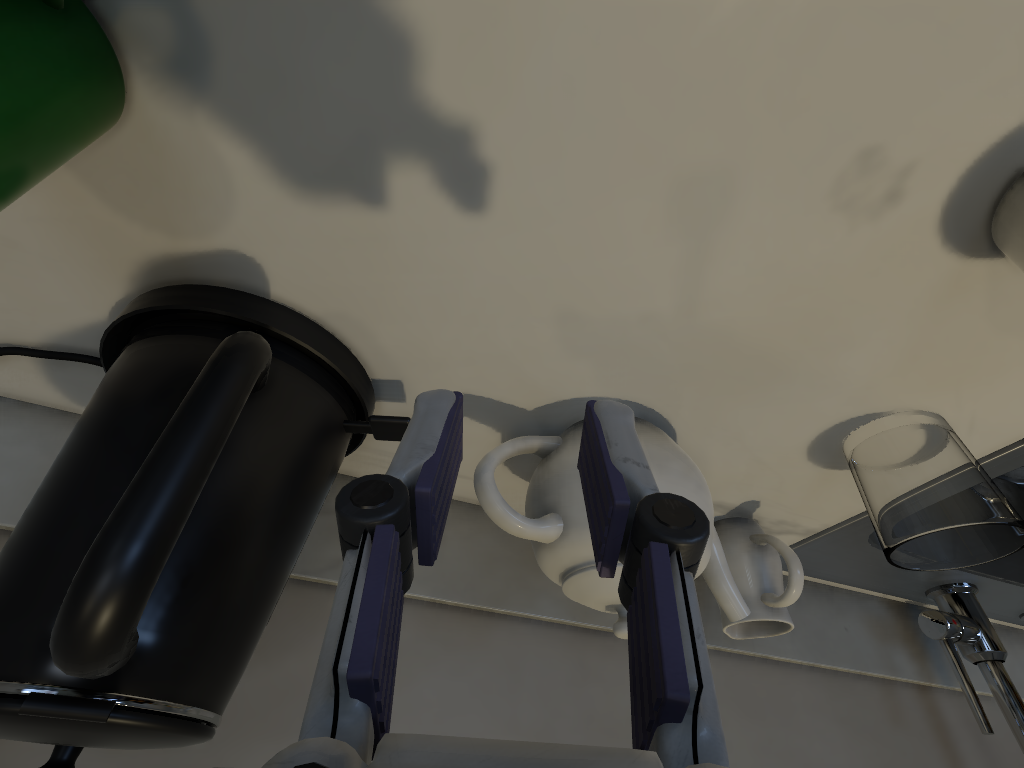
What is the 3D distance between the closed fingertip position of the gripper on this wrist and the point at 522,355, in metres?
0.20

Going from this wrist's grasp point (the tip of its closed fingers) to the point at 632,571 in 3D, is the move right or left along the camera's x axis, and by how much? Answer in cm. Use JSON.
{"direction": "right", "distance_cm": 2.3}

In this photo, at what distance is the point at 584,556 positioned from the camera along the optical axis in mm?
316

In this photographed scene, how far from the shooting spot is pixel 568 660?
45.4 cm

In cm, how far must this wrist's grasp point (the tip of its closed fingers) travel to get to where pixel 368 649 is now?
7.0

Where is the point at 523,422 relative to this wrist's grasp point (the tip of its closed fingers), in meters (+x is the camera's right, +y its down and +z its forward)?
(0.007, 0.011, 0.260)

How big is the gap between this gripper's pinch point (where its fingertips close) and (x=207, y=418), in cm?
14.7

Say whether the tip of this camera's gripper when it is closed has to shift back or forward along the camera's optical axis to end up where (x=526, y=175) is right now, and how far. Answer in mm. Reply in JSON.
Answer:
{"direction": "forward", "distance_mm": 105}

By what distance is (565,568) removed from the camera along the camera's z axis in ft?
1.08

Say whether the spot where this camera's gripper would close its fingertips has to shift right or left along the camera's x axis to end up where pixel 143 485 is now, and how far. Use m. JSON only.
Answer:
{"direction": "left", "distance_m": 0.140}

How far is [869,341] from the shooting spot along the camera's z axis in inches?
12.29

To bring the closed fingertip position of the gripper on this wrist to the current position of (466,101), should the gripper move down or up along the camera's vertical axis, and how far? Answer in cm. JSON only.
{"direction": "up", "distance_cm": 14.7}

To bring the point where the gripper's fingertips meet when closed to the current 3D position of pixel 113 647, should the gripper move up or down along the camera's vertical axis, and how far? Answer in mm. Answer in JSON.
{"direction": "down", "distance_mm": 71}

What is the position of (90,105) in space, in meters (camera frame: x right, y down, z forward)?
(-0.171, -0.113, 0.196)

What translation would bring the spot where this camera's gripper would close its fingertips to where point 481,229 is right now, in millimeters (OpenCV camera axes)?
(-19, -105, 129)

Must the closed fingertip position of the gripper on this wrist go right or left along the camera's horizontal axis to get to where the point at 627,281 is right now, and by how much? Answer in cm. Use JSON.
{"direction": "right", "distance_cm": 6.5}

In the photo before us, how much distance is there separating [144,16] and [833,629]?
0.80 metres

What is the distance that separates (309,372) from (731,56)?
0.920ft

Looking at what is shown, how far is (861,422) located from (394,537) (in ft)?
1.33

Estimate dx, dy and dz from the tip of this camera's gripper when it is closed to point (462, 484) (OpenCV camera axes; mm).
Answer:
(-51, 78, 341)
